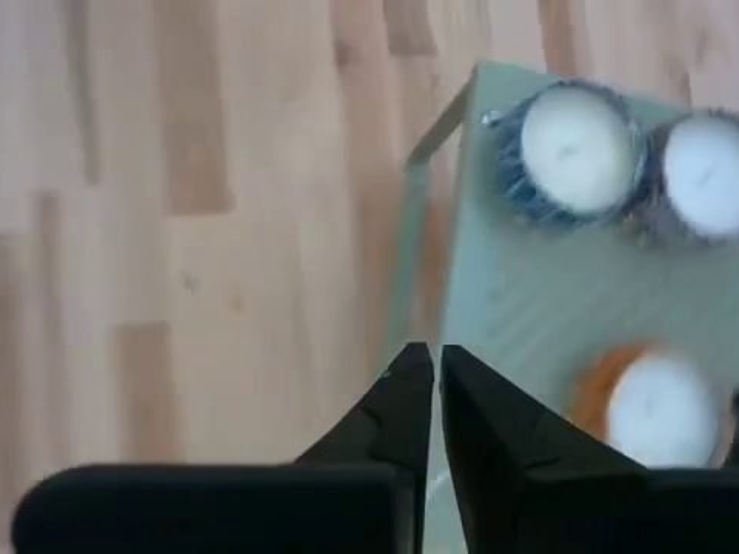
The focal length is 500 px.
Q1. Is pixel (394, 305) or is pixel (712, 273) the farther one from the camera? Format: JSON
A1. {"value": "pixel (394, 305)"}

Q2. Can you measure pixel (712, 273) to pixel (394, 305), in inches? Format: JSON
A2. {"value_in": 8.0}

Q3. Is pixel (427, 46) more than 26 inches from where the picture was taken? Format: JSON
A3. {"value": false}

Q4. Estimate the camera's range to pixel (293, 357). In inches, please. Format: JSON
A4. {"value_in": 14.3}

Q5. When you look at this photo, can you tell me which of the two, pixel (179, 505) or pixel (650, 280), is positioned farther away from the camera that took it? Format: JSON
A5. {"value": "pixel (650, 280)"}

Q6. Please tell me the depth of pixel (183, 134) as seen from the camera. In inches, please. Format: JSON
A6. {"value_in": 14.5}

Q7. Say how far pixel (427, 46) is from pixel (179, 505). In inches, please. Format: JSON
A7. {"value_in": 16.4}

